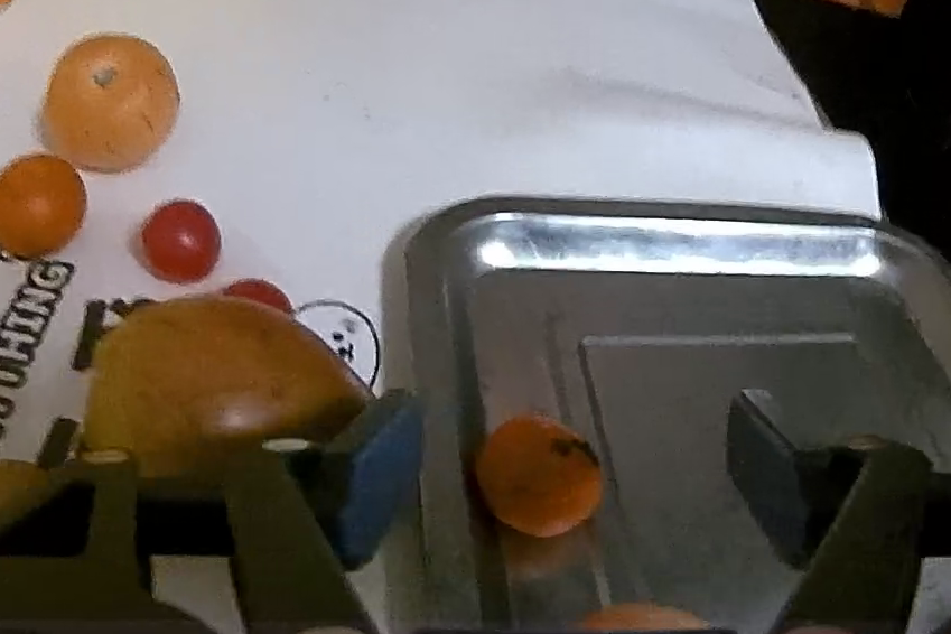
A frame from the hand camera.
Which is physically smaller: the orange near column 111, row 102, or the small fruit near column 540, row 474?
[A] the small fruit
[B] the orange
[A] the small fruit

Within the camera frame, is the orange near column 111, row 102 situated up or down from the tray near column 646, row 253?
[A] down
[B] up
[B] up

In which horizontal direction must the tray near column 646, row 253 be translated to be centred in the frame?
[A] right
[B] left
[B] left

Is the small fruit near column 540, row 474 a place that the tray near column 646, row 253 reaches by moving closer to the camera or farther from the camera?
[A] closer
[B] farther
[A] closer

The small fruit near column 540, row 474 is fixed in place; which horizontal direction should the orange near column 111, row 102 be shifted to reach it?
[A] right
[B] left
[A] right

